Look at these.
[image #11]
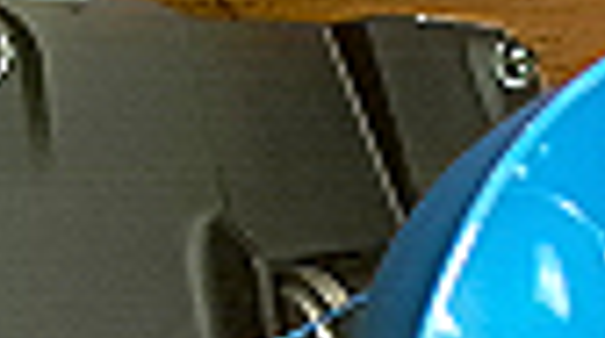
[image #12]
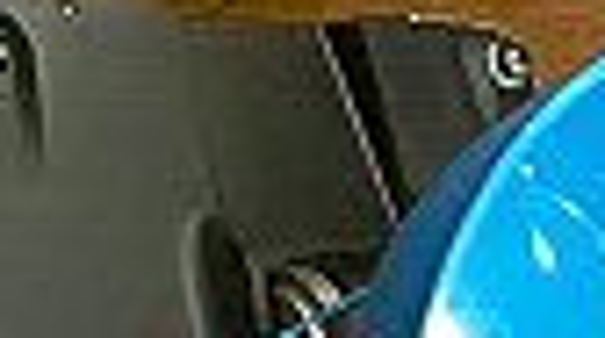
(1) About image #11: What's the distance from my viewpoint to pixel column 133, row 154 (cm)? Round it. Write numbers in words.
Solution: forty-eight centimetres
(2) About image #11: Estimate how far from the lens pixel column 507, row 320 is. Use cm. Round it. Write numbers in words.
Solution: eighteen centimetres
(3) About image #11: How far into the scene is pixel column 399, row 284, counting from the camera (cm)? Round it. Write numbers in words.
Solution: sixteen centimetres
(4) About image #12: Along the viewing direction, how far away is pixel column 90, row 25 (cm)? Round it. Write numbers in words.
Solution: fifty centimetres
